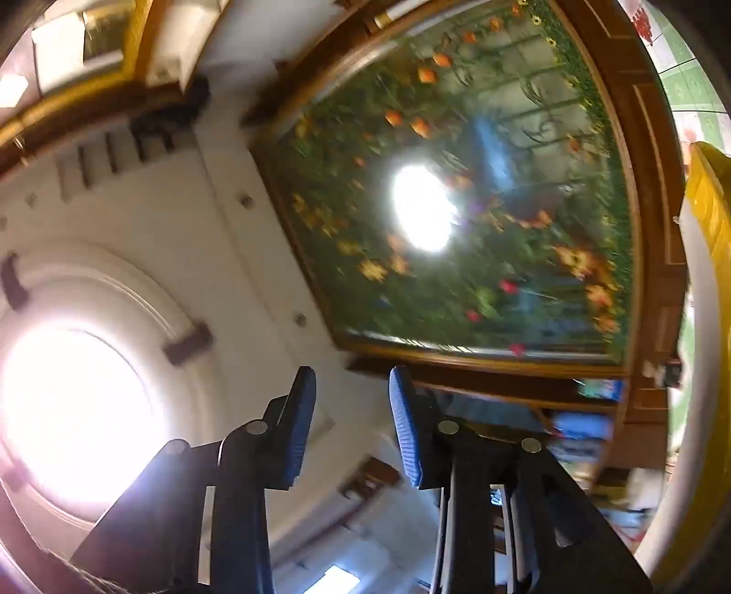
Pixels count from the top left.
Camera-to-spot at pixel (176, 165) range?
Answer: approx. 1.84 meters
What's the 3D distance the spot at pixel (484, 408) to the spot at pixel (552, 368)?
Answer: approx. 1.42 meters
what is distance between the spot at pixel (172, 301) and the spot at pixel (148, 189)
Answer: approx. 0.95 meters
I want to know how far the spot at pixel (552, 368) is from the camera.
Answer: approx. 1.19 meters
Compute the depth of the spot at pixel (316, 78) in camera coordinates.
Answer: approx. 1.40 meters
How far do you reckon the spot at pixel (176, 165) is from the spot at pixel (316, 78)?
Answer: approx. 1.36 meters
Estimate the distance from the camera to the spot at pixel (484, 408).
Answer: approx. 2.40 meters
